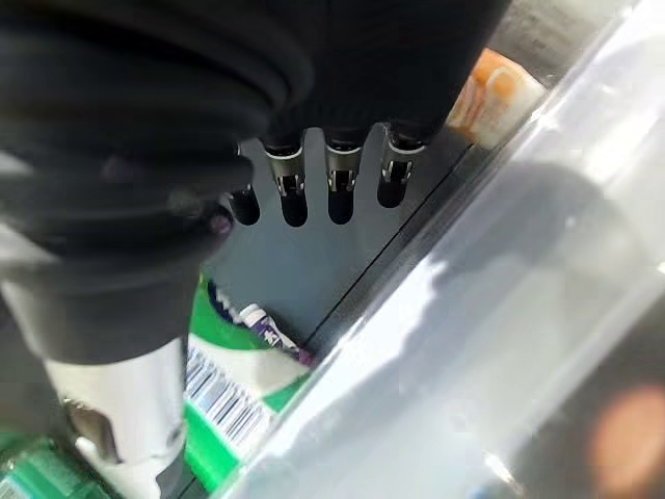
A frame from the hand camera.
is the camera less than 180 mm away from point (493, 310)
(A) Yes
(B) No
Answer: (A)
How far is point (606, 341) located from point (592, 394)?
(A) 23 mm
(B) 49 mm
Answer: (A)
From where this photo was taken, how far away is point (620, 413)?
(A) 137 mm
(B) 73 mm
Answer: (A)
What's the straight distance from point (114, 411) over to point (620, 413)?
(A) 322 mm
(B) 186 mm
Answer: (B)
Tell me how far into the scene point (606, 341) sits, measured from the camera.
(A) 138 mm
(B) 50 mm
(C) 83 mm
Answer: (A)
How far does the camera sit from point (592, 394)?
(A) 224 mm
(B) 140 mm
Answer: (B)
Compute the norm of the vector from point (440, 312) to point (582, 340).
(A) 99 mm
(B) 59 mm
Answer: (B)
